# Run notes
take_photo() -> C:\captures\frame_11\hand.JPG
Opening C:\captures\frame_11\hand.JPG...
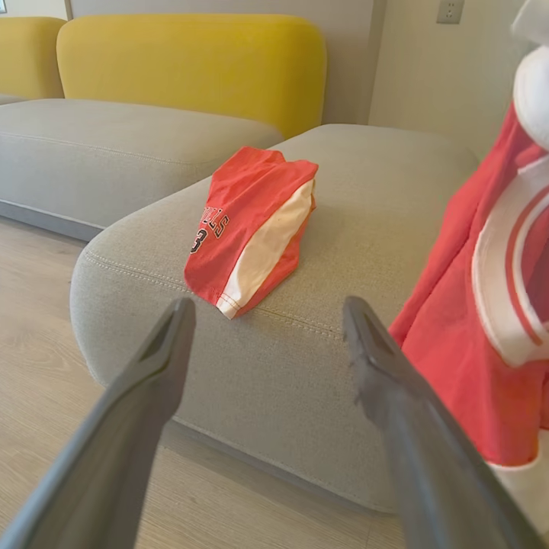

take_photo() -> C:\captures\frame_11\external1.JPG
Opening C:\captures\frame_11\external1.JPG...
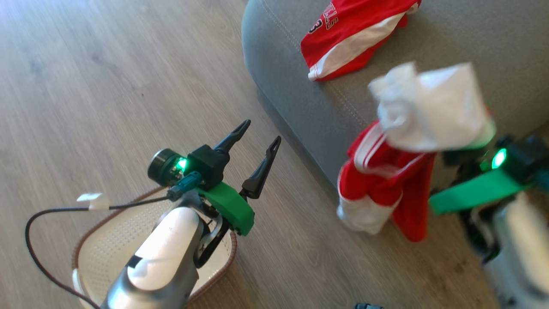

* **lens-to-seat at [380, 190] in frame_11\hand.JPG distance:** 63 cm
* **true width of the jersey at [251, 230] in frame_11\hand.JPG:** 12 cm
